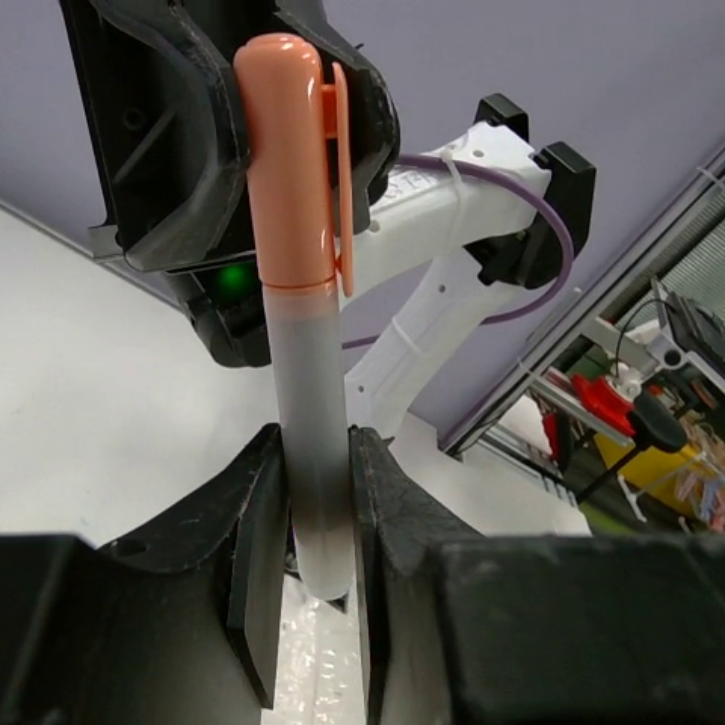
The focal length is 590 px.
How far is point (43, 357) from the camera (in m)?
0.59
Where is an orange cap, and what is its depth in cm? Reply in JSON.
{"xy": [295, 112], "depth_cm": 10.1}
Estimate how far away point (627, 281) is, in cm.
75.8
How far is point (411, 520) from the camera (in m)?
0.09
